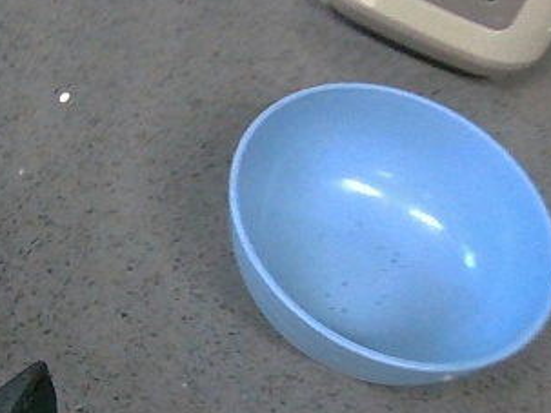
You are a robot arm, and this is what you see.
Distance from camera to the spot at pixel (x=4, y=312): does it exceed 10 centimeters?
yes
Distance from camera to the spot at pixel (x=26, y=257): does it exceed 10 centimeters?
yes
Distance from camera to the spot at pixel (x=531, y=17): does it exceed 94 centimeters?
no
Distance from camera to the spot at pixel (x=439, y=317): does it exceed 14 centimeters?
yes
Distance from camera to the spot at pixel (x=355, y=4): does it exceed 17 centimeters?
yes
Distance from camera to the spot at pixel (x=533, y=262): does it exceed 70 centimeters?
no
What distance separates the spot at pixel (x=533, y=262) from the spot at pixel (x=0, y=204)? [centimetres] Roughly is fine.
22 centimeters
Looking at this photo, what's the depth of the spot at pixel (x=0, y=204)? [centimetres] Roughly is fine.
30 centimeters
